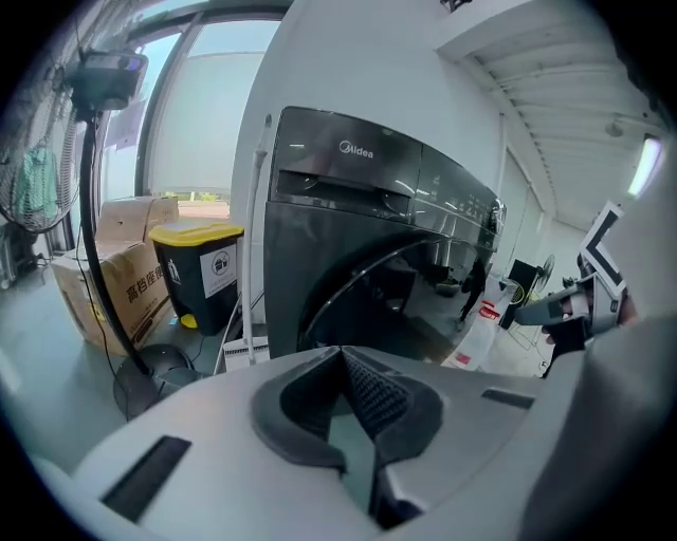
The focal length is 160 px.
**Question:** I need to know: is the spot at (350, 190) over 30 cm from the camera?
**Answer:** no

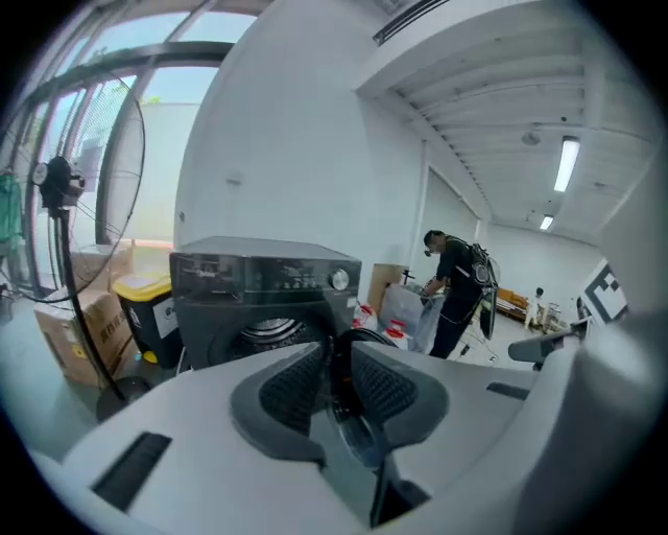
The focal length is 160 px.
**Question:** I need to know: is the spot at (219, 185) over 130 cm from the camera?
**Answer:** no

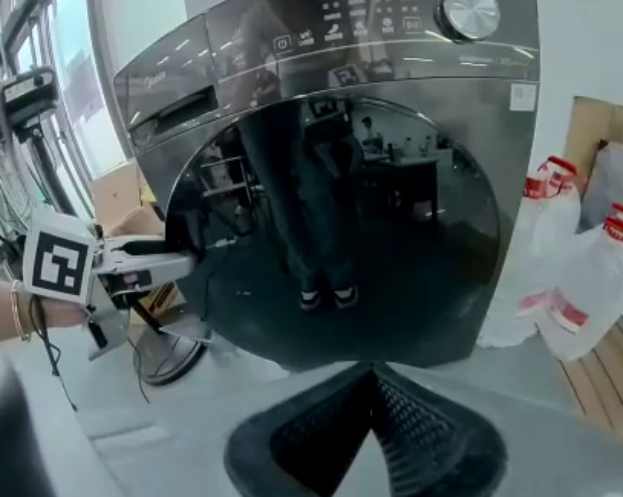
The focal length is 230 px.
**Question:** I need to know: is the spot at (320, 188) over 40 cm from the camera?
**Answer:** no

